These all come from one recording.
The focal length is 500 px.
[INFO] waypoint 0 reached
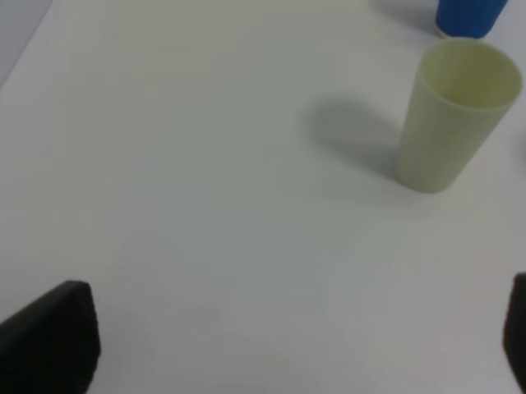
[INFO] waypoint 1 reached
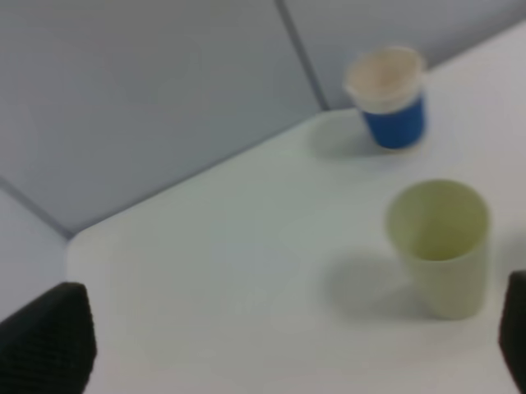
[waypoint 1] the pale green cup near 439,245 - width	6 cm
